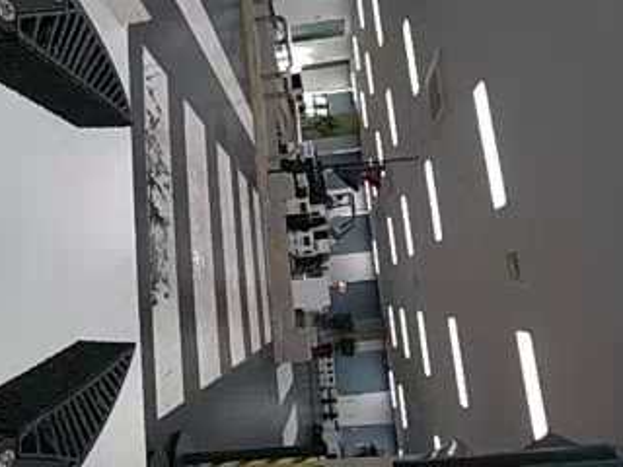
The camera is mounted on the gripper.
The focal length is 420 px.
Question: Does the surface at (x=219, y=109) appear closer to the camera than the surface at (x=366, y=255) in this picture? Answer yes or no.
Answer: yes

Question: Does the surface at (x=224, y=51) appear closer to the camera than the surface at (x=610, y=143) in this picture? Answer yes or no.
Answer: no

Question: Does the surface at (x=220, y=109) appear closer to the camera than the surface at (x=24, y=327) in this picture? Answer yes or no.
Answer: no

